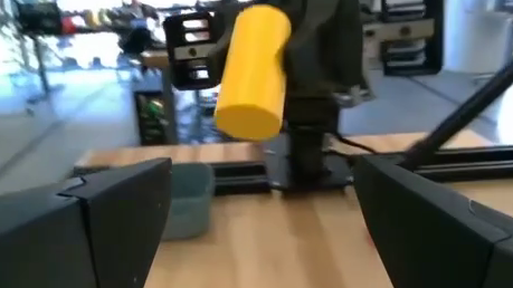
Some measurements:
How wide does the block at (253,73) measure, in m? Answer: About 0.027 m
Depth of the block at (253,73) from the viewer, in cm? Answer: About 15.6 cm
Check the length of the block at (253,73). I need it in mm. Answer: About 67 mm
